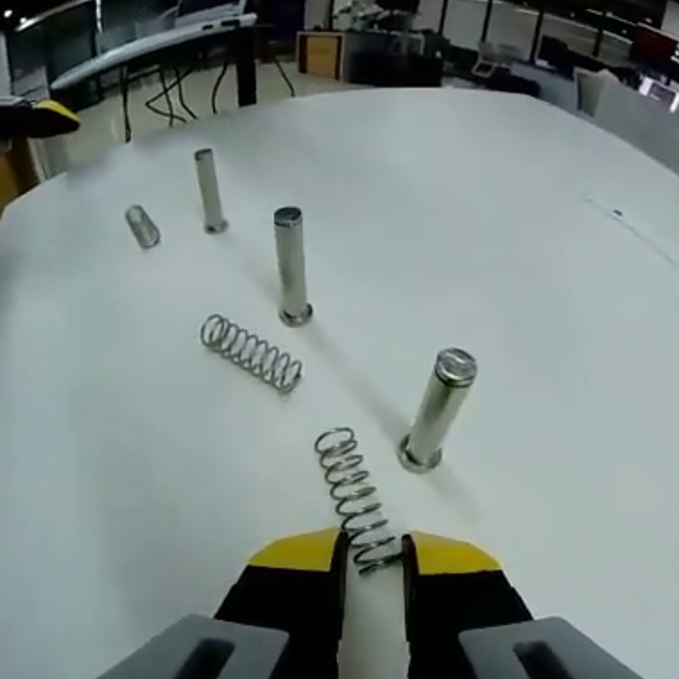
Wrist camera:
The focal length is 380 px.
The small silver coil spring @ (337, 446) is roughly 1.6 cm across.
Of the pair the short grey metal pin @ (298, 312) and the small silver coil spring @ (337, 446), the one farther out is the short grey metal pin.
